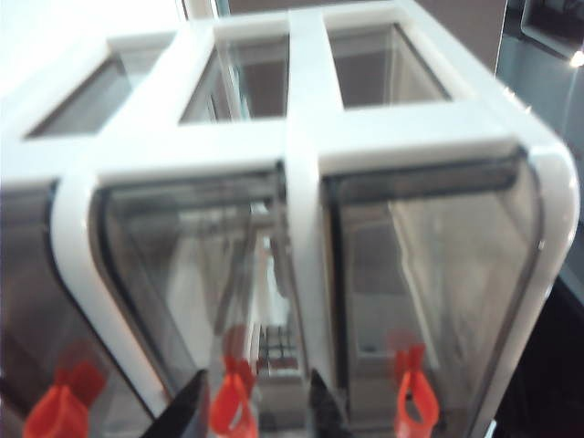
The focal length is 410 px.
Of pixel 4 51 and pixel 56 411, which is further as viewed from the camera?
pixel 4 51

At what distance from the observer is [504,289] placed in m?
0.107

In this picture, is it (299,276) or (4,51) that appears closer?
(299,276)

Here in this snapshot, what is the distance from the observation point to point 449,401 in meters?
0.132

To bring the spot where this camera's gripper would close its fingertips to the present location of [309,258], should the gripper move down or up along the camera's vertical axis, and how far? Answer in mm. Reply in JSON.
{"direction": "up", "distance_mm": 29}

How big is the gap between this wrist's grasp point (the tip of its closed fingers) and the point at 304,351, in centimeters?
2.0

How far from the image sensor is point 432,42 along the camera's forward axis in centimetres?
14.3

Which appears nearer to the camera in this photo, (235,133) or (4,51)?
(235,133)

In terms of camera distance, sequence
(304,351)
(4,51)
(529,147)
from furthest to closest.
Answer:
(4,51) → (304,351) → (529,147)

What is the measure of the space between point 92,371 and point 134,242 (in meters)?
0.042

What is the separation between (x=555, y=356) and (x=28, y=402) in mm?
175

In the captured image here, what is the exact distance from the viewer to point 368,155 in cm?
8.6

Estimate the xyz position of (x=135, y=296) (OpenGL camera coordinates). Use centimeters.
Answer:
(-4.0, -1.9, -10.3)

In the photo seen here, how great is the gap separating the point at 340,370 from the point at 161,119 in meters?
0.084

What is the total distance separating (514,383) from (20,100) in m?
0.191

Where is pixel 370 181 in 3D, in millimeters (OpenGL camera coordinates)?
(15, 8, -89)

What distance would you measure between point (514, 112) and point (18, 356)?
0.139 meters

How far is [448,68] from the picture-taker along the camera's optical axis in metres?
0.125

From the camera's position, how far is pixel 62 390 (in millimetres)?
116

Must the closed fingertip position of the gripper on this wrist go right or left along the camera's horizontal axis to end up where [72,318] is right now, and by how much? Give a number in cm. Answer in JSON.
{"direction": "left", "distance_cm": 4.5}

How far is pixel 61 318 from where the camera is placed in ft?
0.329

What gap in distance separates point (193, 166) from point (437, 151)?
52 mm

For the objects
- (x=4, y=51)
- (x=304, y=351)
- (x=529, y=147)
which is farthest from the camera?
(x=4, y=51)

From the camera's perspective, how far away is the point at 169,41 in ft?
0.582

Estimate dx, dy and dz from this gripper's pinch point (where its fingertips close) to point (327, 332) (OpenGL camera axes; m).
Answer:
(0.016, 0.009, -0.012)

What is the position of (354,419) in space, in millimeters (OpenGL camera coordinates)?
(18, -66, -139)

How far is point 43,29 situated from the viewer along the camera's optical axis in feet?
0.528
